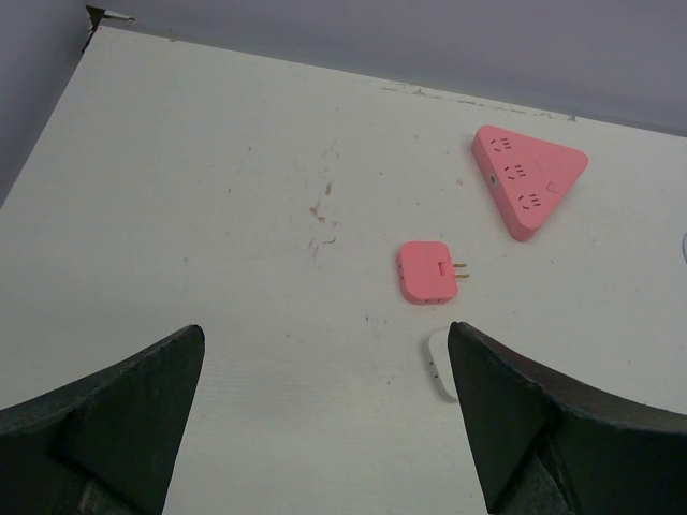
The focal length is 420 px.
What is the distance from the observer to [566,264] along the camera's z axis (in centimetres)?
47.9

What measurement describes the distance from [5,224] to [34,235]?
29mm

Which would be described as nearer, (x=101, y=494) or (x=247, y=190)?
(x=101, y=494)

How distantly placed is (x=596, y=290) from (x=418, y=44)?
386 mm

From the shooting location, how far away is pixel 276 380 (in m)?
0.365

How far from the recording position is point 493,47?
1.832 ft

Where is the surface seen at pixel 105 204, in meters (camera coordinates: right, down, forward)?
(-0.243, -0.056, 0.412)

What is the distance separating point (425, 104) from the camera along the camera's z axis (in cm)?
56.0

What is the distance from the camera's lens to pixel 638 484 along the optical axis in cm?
5.5

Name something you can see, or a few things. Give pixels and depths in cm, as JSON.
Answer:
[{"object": "pink plug", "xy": [428, 271], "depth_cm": 42.3}, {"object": "triangular socket", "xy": [528, 182], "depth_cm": 47.9}, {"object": "white plug", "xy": [440, 366], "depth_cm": 38.2}]

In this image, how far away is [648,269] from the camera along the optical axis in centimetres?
49.7

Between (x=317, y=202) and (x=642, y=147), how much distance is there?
19.34 inches

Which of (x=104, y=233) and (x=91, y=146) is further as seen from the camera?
(x=91, y=146)

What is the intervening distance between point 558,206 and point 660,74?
268 mm

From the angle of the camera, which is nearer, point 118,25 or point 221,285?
point 221,285

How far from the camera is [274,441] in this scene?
342 millimetres

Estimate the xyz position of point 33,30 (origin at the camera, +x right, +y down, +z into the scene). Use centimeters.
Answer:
(-35.2, -25.6, 46.1)

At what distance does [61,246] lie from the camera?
385 mm
